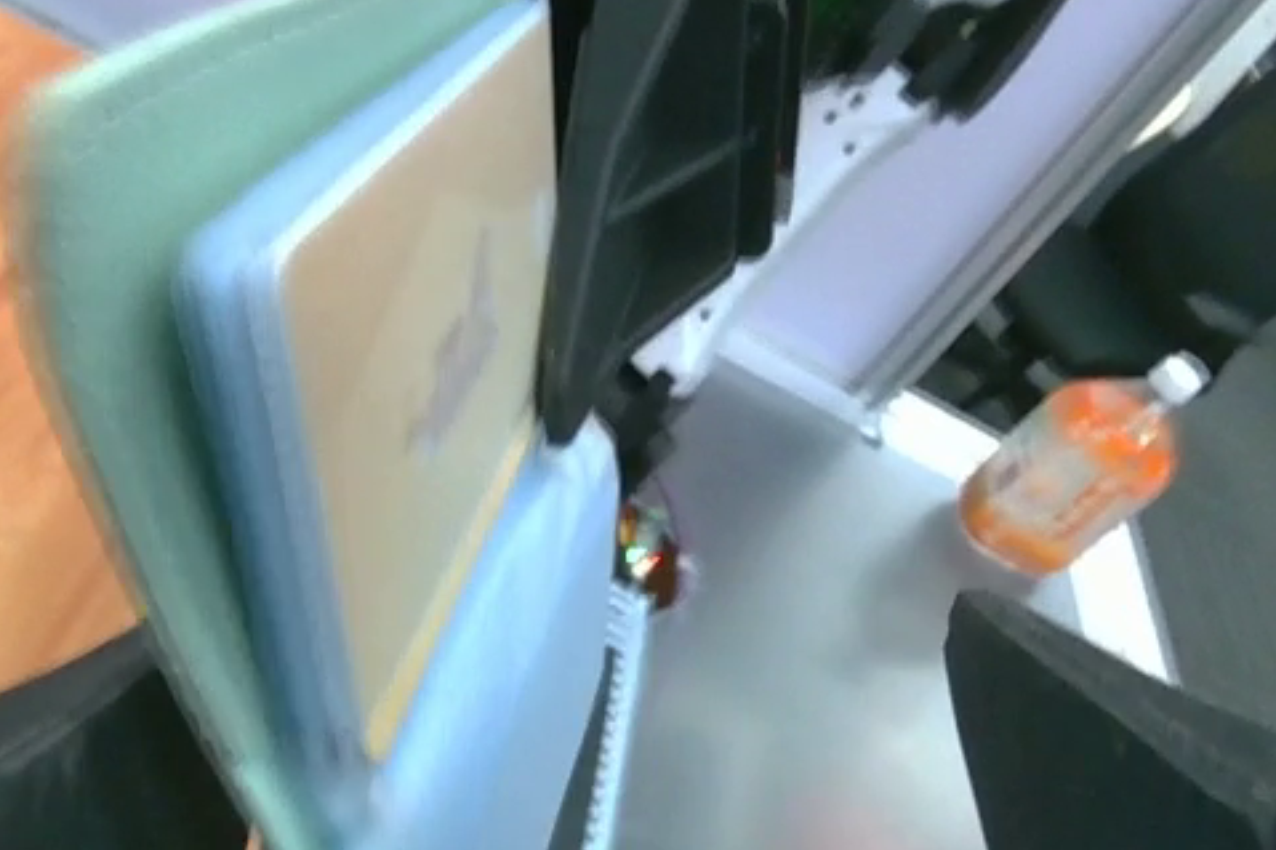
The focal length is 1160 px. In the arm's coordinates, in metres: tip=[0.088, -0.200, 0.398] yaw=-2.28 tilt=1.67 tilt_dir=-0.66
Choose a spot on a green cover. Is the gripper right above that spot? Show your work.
Green cover: at (158, 129)
Where the gripper would land: below the picture
Error right in the picture ~ -0.061 m
Error up in the picture ~ -0.022 m (measured in the arm's xy plane; from this camera angle, the point appears above the landing spot)
Picture right, in the arm's axes = (cos(yaw), sin(yaw)) = (cos(-2.28), sin(-2.28)) = (-0.651, -0.759)
Picture up, in the arm's axes = (-sin(yaw), cos(yaw)) = (0.759, -0.651)
Move = error right * picture right + error up * picture up = -0.061 * (-0.651, -0.759) + (-0.022) * (0.759, -0.651) = (0.023, 0.061) m
New position = tip + move = (0.088, -0.200) + (0.023, 0.061) = (0.111, -0.139) m
Distance to move = sqrt(0.023**2 + 0.061**2) = 0.065 m
Lined up (within 0.02 m)? 0.065 >= 0.02, so no
